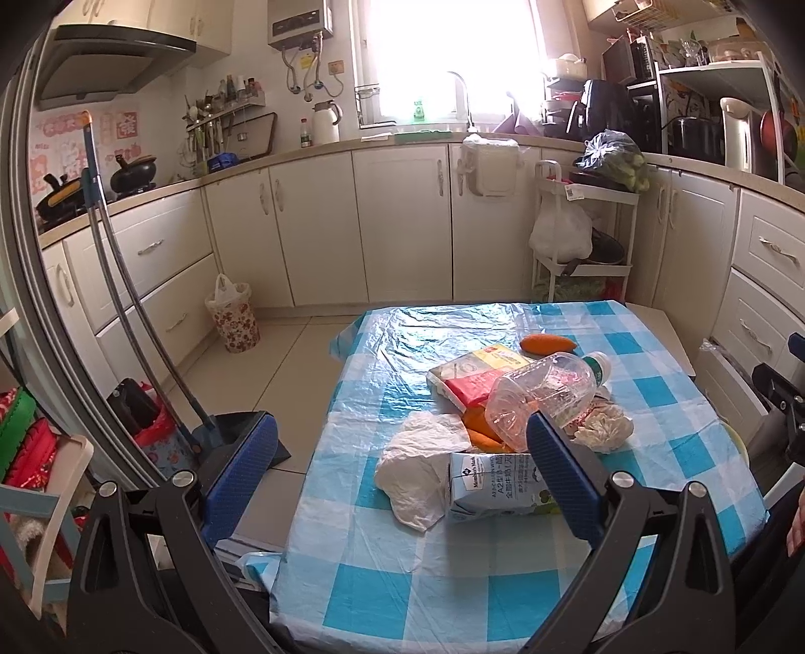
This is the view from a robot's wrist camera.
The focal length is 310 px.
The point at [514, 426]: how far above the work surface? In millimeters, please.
51 millimetres.
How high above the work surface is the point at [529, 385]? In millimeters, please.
78 millimetres.
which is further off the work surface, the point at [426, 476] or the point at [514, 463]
The point at [514, 463].
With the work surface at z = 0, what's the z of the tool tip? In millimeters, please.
152 millimetres.
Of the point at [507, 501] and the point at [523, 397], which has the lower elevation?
The point at [507, 501].
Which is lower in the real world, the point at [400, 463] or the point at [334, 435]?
The point at [334, 435].
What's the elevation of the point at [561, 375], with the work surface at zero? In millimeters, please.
76 millimetres.
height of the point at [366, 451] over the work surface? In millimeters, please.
0 millimetres.
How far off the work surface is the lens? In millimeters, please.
248 millimetres.
